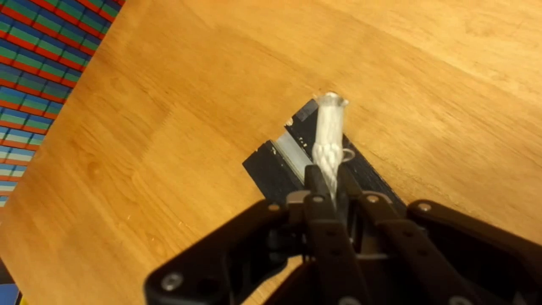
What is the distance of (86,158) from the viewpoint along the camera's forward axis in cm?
35.8

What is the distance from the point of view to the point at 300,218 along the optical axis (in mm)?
122

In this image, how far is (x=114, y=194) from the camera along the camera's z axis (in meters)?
0.335

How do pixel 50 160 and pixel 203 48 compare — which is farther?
pixel 50 160

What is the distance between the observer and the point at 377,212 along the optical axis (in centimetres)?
11.8

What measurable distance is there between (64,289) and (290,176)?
311 millimetres

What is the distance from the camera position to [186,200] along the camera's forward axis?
11.83 inches

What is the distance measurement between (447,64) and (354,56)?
0.069 meters

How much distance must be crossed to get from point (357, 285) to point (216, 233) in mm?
50

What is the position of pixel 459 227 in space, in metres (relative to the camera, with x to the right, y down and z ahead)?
(0.065, 0.025, 0.108)

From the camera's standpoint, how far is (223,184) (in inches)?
11.33

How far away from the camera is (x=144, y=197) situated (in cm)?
32.0

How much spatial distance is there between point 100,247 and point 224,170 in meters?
0.168

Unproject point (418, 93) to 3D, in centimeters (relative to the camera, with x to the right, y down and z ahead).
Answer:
(11.1, -4.6, 23.6)

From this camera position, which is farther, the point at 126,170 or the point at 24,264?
the point at 24,264

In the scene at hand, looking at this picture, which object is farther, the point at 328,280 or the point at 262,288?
the point at 262,288

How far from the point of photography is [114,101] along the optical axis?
35.2cm

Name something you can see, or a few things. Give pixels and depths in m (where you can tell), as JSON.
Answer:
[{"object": "rope", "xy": [330, 127]}, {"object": "bar", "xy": [271, 169], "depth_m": 0.208}]
